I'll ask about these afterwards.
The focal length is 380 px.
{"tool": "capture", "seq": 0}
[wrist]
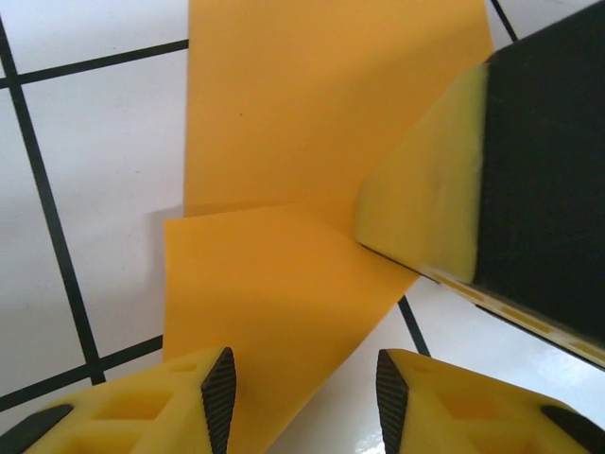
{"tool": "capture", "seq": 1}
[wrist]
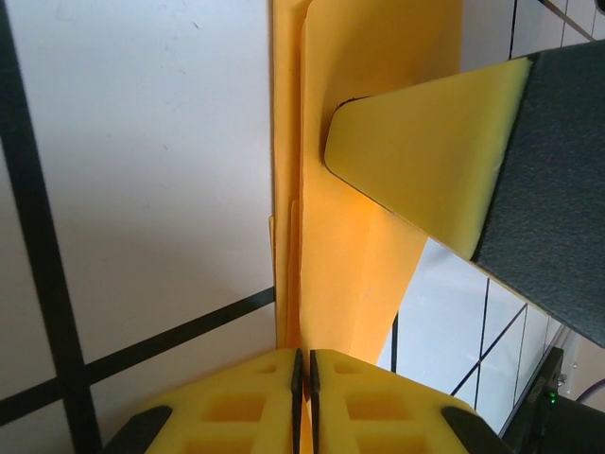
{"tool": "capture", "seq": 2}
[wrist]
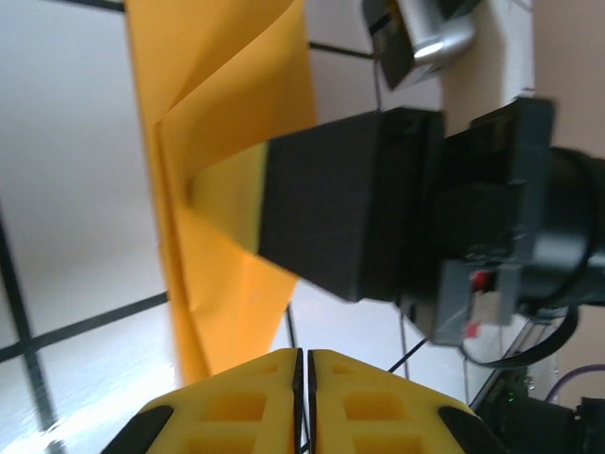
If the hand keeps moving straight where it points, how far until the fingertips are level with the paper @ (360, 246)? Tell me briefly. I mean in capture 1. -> 2.6 cm forward.
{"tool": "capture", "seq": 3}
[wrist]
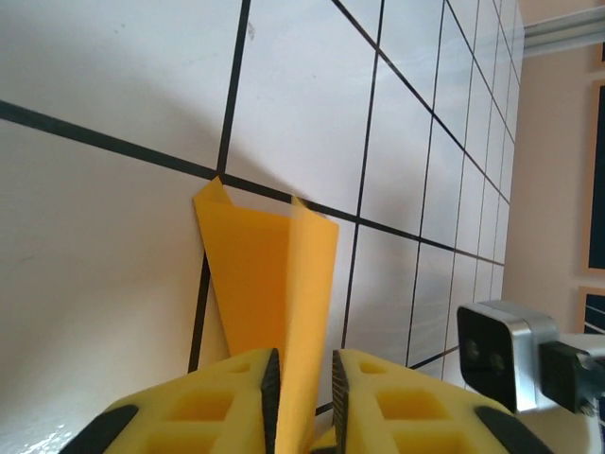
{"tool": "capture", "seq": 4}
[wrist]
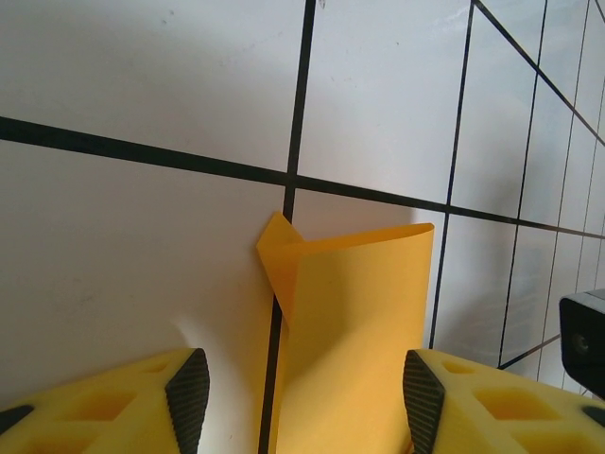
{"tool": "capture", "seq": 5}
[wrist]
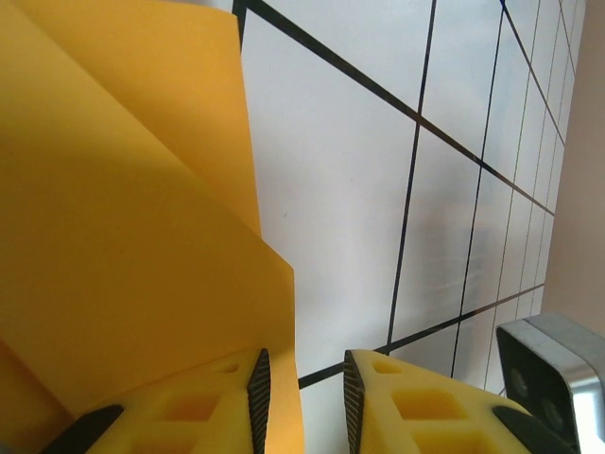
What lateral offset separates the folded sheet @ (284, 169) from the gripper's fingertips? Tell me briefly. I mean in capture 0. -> Close to 0.7 cm to the left.
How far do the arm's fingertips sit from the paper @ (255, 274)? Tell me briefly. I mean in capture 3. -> Something like 5.5 cm.
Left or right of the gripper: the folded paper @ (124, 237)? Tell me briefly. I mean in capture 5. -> Easy: left.
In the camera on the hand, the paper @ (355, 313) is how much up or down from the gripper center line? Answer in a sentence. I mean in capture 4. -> It's 0.2 cm up.
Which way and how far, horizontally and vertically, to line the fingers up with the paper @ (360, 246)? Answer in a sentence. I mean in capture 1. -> Shift 1.5 cm to the right and 2.0 cm up.
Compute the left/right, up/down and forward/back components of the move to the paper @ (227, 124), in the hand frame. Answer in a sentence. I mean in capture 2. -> Move the gripper 3.2 cm to the left, 4.3 cm up and 8.8 cm forward.
